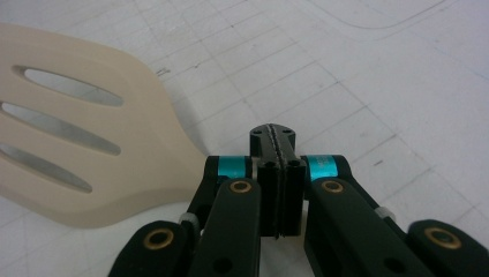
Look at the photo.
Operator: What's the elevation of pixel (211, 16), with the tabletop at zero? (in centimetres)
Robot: 0.0
